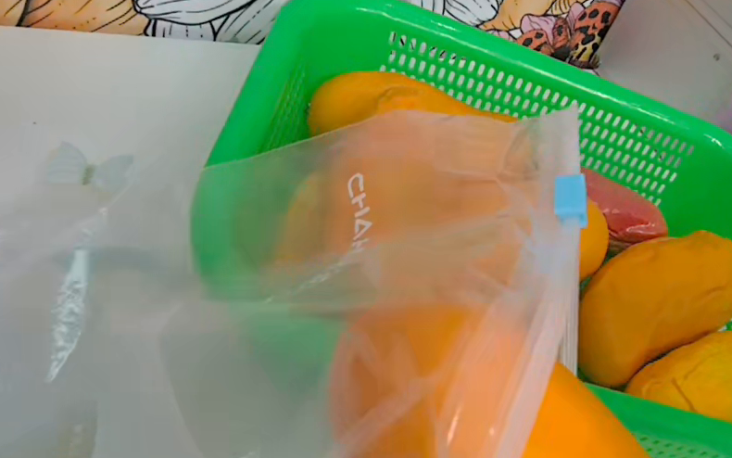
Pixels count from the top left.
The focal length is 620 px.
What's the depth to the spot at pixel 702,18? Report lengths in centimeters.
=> ~52.7 cm
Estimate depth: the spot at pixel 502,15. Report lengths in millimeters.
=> ~575 mm
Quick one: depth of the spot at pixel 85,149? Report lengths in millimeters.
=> ~408 mm
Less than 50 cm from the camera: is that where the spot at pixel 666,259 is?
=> yes
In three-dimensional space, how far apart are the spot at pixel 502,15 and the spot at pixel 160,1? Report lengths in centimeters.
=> ~29.2 cm
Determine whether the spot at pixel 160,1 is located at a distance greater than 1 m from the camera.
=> no
